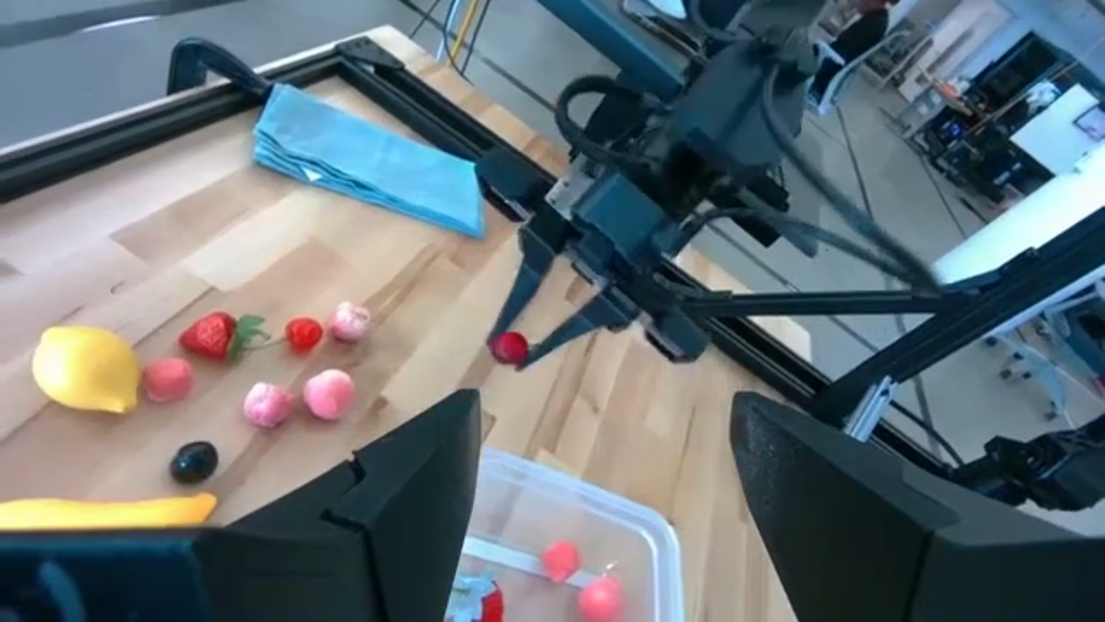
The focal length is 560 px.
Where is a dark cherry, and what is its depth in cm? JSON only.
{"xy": [194, 465], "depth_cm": 31.7}
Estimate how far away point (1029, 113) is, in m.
4.361
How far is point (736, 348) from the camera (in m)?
0.692
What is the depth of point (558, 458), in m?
0.473
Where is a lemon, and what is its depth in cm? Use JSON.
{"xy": [87, 370], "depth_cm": 30.3}
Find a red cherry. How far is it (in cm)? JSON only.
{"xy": [508, 346], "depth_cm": 35.4}
